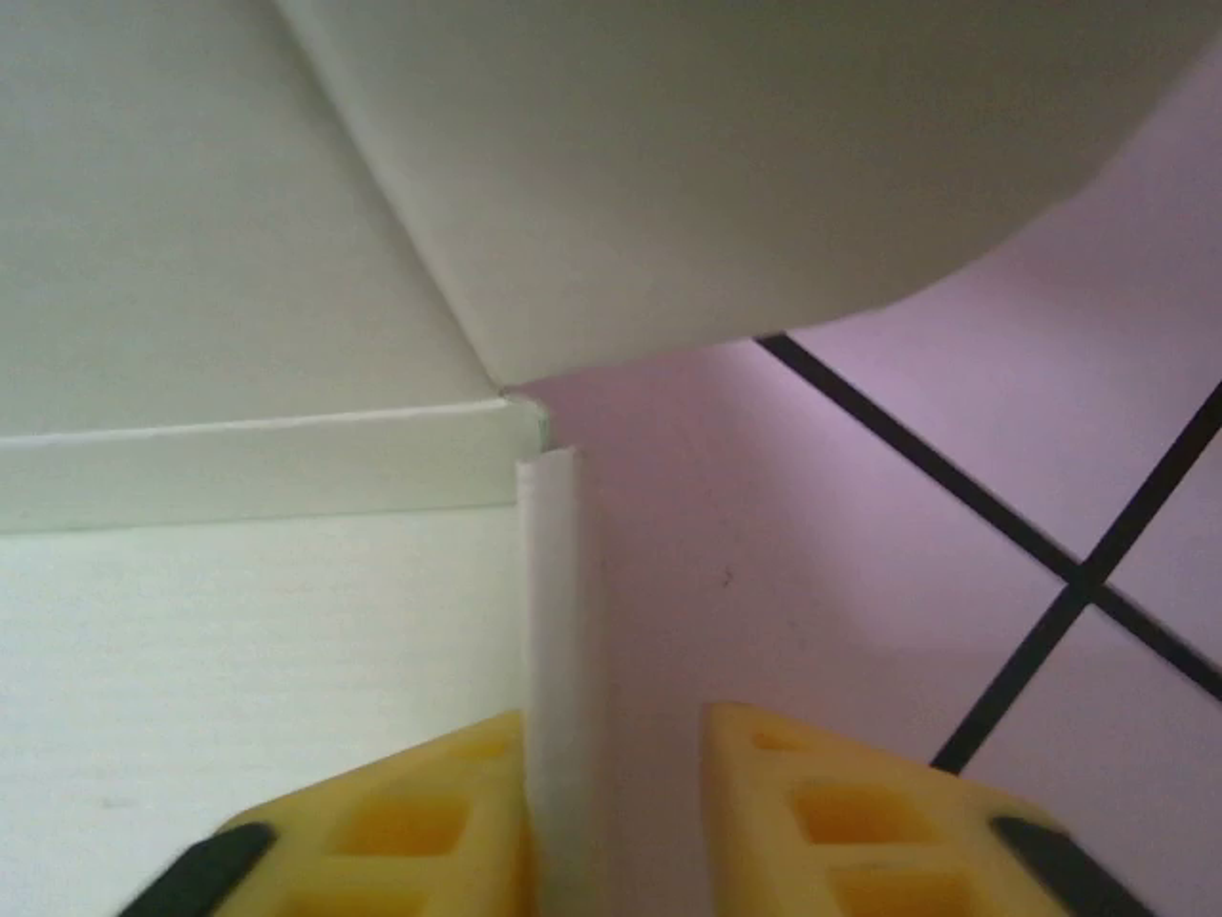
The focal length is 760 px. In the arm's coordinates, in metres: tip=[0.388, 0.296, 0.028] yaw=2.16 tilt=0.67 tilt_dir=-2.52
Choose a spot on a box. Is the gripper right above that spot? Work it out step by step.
Box: at (308, 606)
Where the gripper would land: (629, 730)
Gap right in the image ≈ -0.048 m
Gap up in the image ≈ 0.019 m
Image right, in the arm's axes = (cos(yaw), sin(yaw)) = (cos(2.16), sin(2.16)) = (-0.556, 0.831)
Image up, in the arm's axes = (-sin(yaw), cos(yaw)) = (-0.831, -0.556)
Move = gap right × image right + gap up × image up = -0.048 × (-0.556, 0.831) + 0.019 × (-0.831, -0.556) = (0.011, -0.050) m
Target = tip + move = (0.388, 0.296) + (0.011, -0.050) = (0.399, 0.246) m
Distance to move = √(0.011² + (-0.050)²) = 0.051 m
Lined up (within 0.02 m)? 0.051 ≥ 0.02, so no
